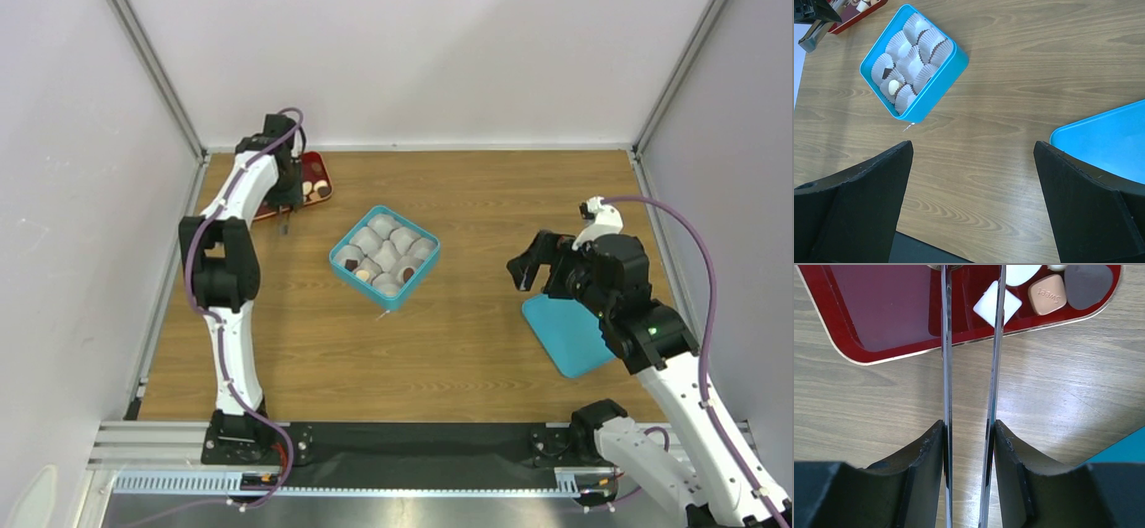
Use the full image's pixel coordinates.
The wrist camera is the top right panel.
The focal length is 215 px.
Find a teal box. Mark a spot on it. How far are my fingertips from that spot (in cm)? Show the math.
Where the fingertips would meet: pixel (970, 157), depth: about 14.9 cm
Teal box: pixel (939, 82), depth: about 39.3 cm
Ahead = object depth - fingertip depth = 39.3 - 14.9 = 24.4 cm
Right of the fingertips: about -5.8 cm
Down from the fingertips: about -11.0 cm
Distance = sqrt(ahead^2 + right^2 + down^2) = sqrt(24.4^2 + (-5.8)^2 + (-11.0)^2) = 27.4 cm
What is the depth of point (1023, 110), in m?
0.353
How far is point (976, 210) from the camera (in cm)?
36.7
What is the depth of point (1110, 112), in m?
0.299
